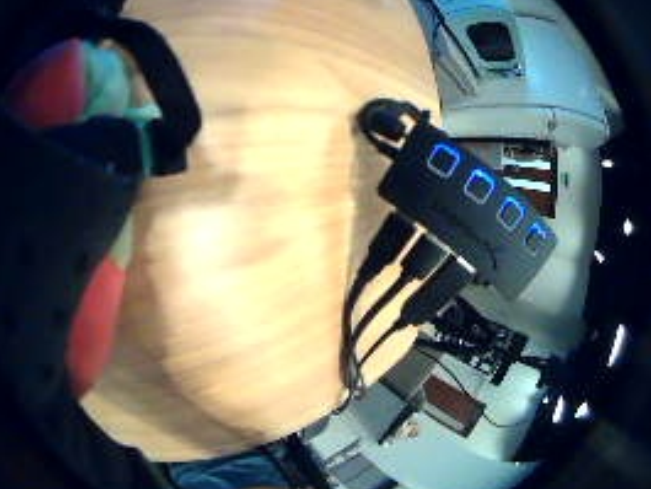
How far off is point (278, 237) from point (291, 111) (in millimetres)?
57

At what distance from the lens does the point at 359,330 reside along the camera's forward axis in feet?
0.391

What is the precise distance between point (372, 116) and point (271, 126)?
56 mm

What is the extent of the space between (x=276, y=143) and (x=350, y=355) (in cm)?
14.8

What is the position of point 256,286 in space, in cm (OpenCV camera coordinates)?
(-3.1, 2.0, 8.2)

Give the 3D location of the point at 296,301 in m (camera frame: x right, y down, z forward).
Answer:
(-0.015, 0.031, 0.098)

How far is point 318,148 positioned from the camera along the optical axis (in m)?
0.080

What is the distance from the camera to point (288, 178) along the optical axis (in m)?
0.076

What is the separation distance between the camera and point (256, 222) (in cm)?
7.3

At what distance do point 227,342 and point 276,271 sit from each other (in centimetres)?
4.5

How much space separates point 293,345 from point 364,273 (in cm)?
6.1

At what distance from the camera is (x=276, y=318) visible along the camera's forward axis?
9.3 cm

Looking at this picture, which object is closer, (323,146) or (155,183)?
(155,183)

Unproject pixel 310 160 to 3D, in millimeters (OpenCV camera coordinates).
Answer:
(-6, -39, 80)

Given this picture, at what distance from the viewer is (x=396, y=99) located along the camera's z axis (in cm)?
10.4

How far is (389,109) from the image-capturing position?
8.3 centimetres

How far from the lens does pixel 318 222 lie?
92 millimetres

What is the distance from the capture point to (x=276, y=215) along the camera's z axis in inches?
3.06

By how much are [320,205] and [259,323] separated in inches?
2.64
